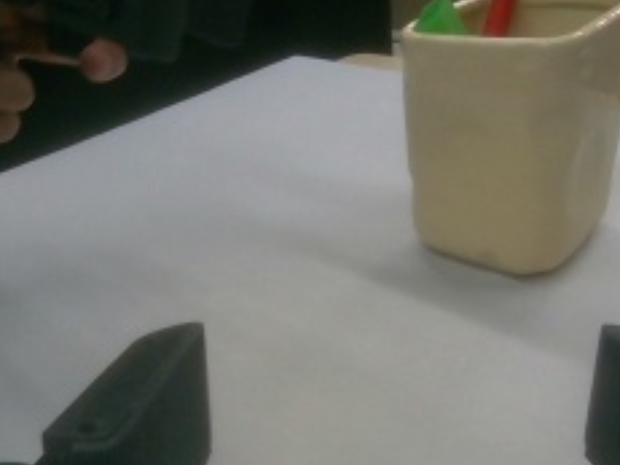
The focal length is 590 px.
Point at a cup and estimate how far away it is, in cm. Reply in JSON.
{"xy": [513, 98], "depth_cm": 23.1}
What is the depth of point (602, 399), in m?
0.088
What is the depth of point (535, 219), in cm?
26.0
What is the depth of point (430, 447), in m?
0.216
